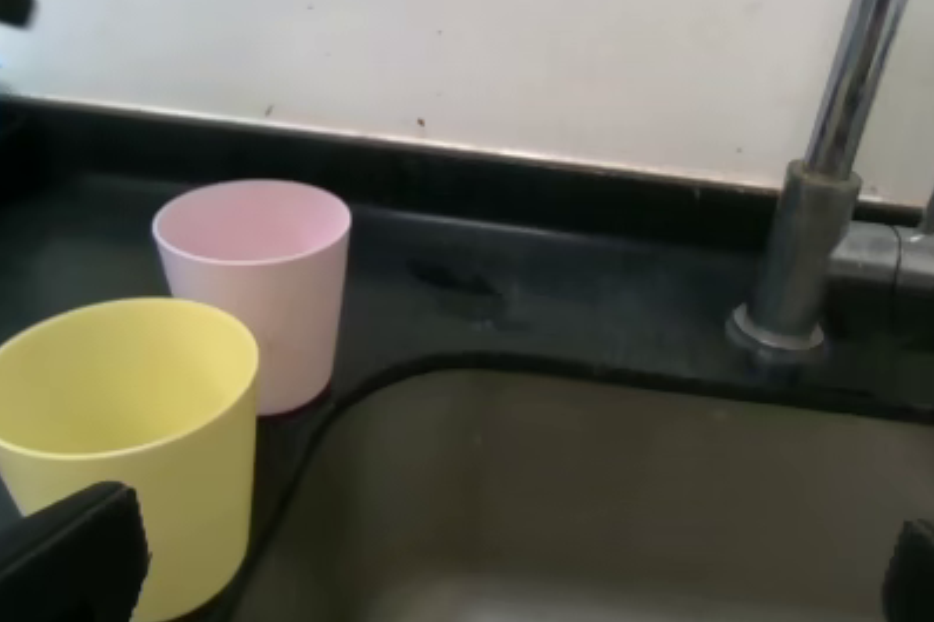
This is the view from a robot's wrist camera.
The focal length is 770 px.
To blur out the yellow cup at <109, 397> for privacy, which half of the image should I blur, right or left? Left.
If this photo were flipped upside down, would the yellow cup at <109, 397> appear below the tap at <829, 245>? No.
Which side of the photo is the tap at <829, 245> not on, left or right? Left.
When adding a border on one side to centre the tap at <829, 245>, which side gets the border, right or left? Right.
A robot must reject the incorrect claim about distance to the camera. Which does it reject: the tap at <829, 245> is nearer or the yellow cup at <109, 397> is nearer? The tap is nearer.
